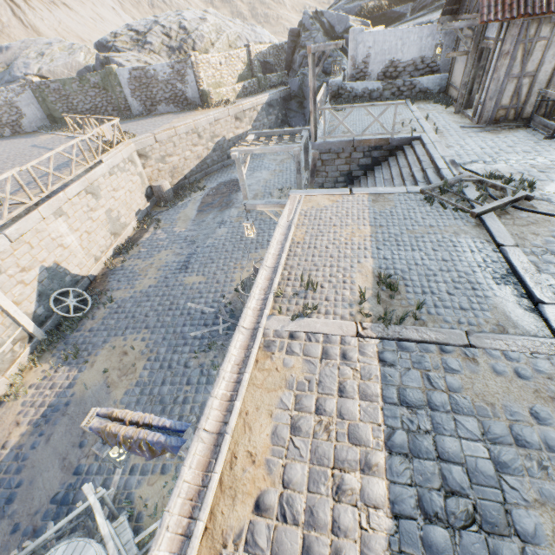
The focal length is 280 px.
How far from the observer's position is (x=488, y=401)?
3.11 m

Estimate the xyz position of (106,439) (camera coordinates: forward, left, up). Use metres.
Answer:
(3.65, 2.25, -2.13)

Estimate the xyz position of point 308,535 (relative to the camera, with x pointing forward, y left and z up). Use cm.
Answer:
(246, -27, -228)

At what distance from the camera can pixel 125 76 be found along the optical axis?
65.7ft

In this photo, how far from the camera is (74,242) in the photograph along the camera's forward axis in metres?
10.7

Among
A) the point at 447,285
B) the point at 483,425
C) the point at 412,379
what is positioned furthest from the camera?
the point at 447,285

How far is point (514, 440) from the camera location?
9.20 ft

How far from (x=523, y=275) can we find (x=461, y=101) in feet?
35.3

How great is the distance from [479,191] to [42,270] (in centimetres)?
1317

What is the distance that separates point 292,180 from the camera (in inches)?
662

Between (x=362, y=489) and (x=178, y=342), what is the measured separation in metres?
6.98

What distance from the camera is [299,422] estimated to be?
10.4 ft

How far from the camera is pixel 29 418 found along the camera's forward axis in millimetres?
7172

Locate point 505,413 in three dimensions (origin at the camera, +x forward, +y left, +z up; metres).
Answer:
(3.00, -2.46, -1.47)

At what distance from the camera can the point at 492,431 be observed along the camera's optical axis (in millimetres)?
2889

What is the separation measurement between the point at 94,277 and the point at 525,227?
1381 centimetres

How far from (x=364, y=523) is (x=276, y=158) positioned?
20934 millimetres

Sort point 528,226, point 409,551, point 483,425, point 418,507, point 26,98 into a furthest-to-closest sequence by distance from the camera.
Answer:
point 26,98 > point 528,226 > point 483,425 > point 418,507 > point 409,551

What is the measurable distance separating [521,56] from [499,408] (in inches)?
450

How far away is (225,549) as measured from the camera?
8.05 feet

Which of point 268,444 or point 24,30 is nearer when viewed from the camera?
point 268,444

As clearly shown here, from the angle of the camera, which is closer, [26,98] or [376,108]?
[376,108]

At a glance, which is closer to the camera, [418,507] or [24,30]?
[418,507]
